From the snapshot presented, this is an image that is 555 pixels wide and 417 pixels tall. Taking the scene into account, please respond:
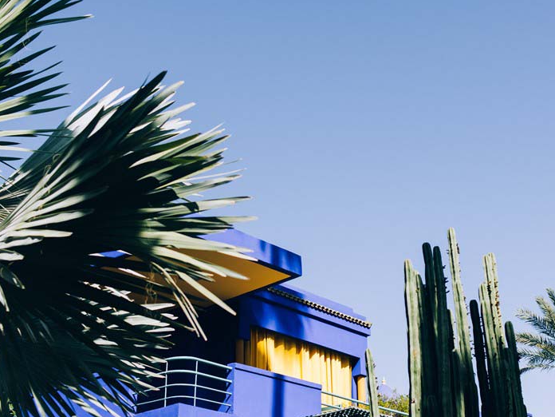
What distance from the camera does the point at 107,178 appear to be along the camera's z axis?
261 inches

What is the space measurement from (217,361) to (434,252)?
352 inches

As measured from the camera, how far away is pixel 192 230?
272 inches

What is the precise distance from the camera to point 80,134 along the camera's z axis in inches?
258

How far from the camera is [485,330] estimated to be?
20.1 feet

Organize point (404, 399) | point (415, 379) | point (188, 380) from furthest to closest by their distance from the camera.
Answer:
1. point (404, 399)
2. point (188, 380)
3. point (415, 379)

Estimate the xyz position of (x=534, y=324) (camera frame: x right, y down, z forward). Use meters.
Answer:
(9.19, 4.14, 28.04)

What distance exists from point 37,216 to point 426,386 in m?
3.26

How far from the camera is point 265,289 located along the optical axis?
50.6 ft

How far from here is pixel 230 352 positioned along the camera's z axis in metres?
14.9

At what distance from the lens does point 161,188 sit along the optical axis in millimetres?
6837

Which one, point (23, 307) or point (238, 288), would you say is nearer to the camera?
point (23, 307)

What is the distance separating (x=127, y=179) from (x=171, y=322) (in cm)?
231

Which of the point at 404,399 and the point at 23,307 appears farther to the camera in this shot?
the point at 404,399

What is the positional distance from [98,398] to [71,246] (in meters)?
7.39

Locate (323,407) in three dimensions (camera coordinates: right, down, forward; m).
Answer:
(0.88, 3.85, 15.46)

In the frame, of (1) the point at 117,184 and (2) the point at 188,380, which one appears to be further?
(2) the point at 188,380

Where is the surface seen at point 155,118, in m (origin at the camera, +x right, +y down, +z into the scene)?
(-1.02, -0.75, 6.95)

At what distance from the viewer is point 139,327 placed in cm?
742

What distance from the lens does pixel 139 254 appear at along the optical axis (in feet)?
22.0

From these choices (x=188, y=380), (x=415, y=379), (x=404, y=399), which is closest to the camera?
(x=415, y=379)

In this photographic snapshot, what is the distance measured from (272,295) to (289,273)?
131 centimetres

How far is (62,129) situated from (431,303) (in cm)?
375
